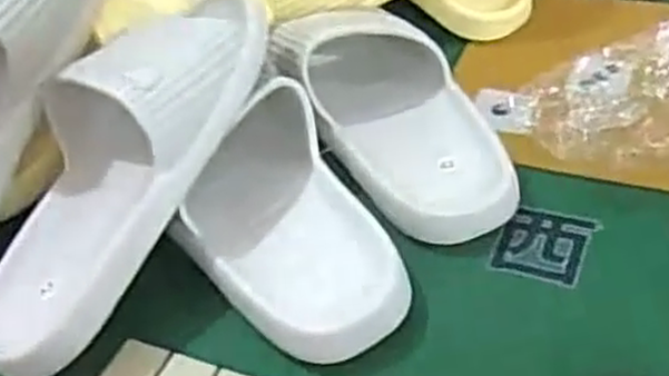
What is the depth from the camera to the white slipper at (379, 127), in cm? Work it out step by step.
Edges: (328, 10), (477, 238)
Real size across the line of sight ≈ 18.2 cm
Apparent size = √((477 - 328)² + (238 - 10)²) = 272 px
Focal length ≈ 850 px
Distance = focal length × real size / apparent size = 850 × 18.2 / 272 = 56.9 cm
